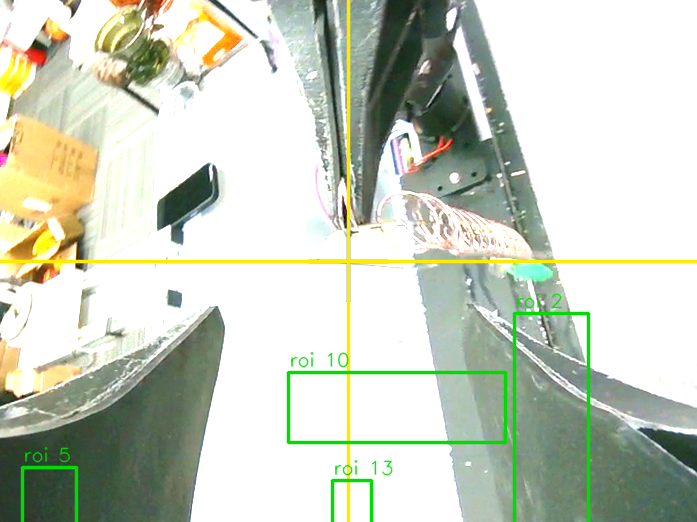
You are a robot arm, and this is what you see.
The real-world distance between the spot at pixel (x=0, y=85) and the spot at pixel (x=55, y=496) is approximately 5082 mm.
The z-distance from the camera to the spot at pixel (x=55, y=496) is 64 mm.
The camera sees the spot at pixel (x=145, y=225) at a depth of 2394 mm.
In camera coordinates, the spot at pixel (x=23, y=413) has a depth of 73 mm.
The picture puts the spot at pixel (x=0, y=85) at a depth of 4029 mm.
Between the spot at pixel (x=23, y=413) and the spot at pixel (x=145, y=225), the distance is 2507 mm.
